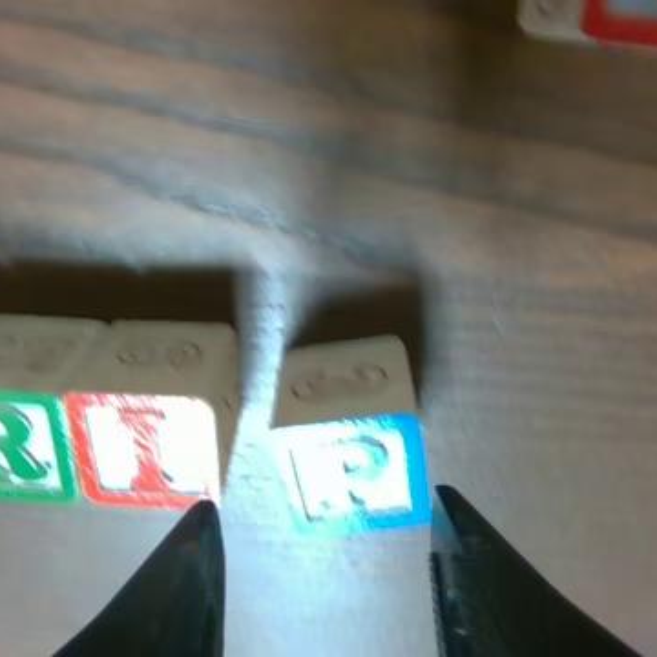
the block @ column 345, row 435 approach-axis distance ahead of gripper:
2.6 centimetres
